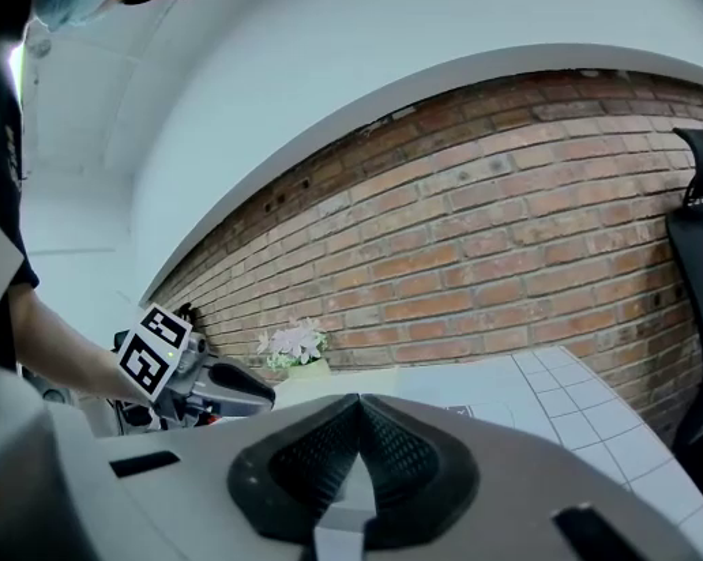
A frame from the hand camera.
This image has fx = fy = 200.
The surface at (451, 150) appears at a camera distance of 18 in.
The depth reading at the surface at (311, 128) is 19 in.
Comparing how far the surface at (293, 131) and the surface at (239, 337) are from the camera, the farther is the surface at (239, 337).
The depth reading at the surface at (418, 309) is 20 in.
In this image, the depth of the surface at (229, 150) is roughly 26 in.
